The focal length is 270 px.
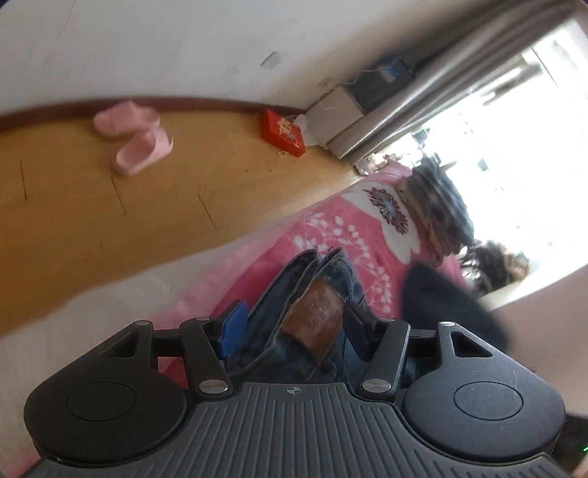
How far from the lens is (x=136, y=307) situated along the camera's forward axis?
177mm

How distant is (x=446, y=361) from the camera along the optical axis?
6.8cm

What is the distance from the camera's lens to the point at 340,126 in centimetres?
153.8

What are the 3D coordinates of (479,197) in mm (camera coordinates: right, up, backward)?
(1827, 457, -2277)

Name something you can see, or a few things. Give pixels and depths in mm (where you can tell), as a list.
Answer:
- pink flowered blanket [349, 228]: 408 mm
- wooden floor [110, 221]: 593 mm
- dark garment [448, 313]
- red box [283, 134]: 1271 mm

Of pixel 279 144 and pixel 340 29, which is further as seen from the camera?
pixel 279 144

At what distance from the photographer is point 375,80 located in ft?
4.413

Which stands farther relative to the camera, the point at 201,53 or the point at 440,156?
the point at 440,156

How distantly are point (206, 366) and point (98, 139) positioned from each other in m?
0.859

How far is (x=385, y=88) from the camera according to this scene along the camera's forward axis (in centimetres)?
134.6

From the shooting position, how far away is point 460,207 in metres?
0.646

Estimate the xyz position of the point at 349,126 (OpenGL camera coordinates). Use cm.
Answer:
(32.3, 69.5, -152.3)

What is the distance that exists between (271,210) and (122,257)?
60.8 centimetres

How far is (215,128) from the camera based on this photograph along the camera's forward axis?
3.356 ft

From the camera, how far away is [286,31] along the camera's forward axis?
2.612ft

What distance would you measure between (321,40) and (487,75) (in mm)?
1137

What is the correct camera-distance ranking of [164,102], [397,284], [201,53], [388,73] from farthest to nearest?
[388,73] → [164,102] → [201,53] → [397,284]

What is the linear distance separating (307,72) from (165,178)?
0.874 meters
